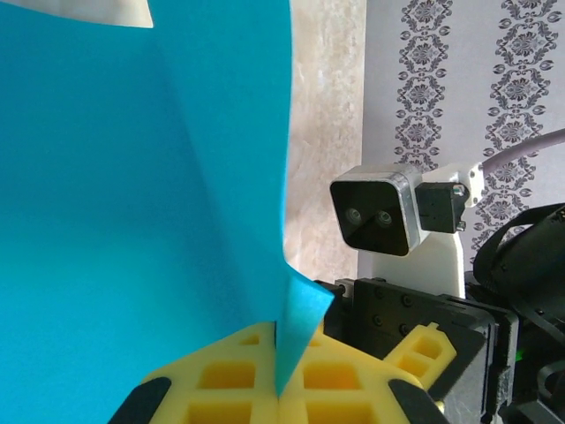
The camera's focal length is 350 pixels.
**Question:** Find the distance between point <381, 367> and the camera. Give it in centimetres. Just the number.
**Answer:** 6.7

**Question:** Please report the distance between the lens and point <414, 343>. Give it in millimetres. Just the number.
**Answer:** 138

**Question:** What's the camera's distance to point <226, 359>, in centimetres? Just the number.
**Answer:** 7.1

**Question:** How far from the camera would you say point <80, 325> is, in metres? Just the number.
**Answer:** 0.139

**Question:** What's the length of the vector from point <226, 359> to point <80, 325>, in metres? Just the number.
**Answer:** 0.097

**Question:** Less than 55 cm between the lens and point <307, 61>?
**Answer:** yes

